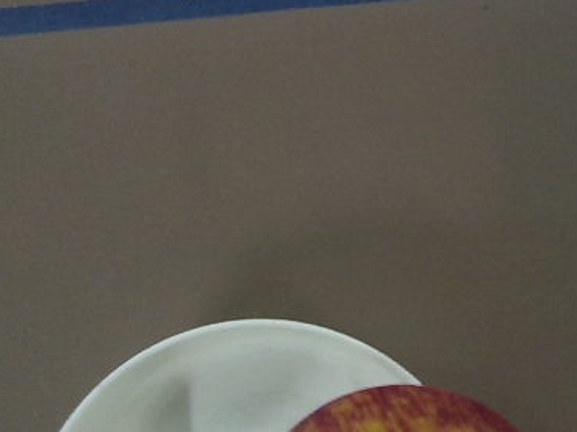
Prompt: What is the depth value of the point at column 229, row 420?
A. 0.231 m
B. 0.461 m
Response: A.

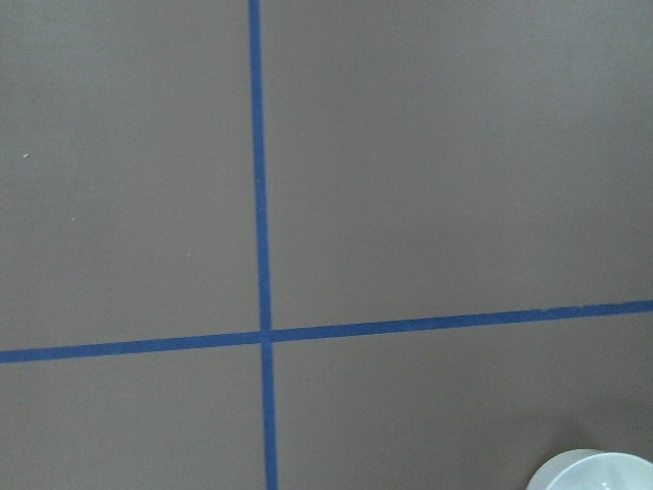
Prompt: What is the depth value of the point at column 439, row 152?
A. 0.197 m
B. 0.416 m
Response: B.

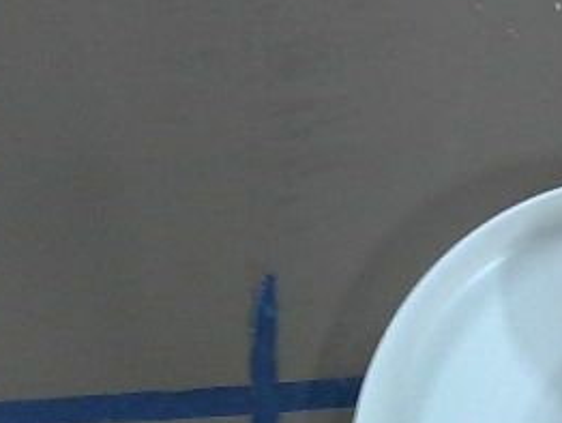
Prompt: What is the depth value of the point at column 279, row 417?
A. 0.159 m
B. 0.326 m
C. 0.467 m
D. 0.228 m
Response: B.

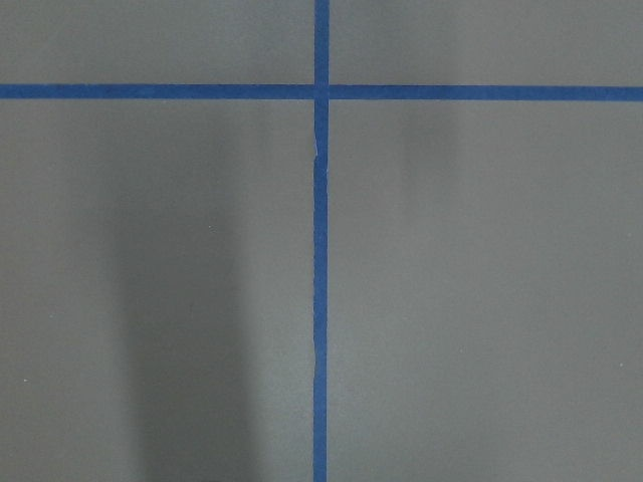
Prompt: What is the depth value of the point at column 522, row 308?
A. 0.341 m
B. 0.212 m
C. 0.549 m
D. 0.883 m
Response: A.

